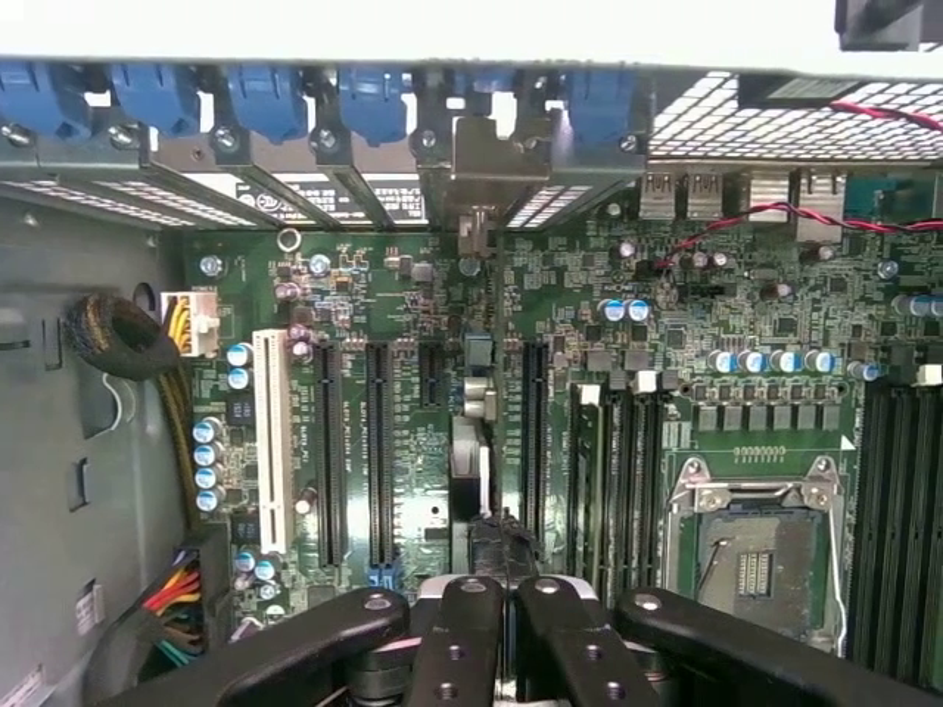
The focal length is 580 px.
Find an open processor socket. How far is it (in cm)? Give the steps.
Location: (752, 554)
Edges: (665, 554), (840, 552)
Span in the image = √((840 - 665)² + (554 - 552)²) = 175 px
Real span ≈ 7.6 cm
Depth = focal length × real span / span in the image = 580 × 7.6 / 175 = 25.2 cm
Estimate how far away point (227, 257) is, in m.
0.222
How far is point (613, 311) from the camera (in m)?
0.222
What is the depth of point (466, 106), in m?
0.116
